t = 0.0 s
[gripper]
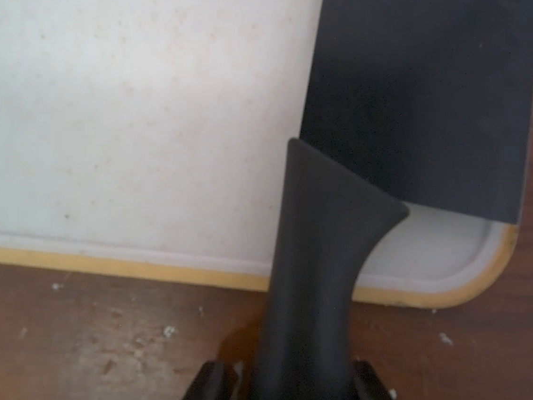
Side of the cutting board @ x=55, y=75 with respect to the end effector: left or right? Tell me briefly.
The cutting board @ x=55, y=75? left.

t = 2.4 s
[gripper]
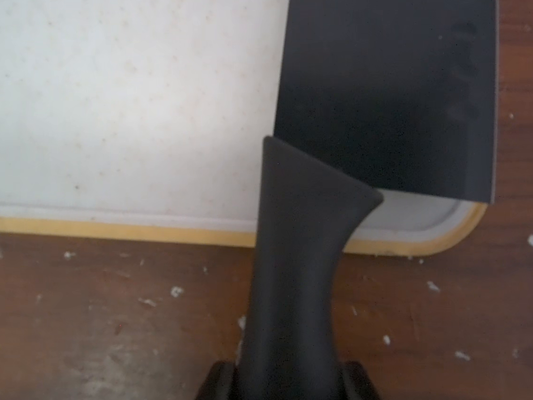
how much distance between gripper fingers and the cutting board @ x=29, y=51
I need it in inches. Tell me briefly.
Approximately 5.2 in.

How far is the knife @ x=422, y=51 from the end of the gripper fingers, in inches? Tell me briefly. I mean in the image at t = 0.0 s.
Looks like 4.0 in.

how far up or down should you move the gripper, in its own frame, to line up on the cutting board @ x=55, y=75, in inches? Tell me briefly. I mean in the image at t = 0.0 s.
Nudge it 2.8 in up.

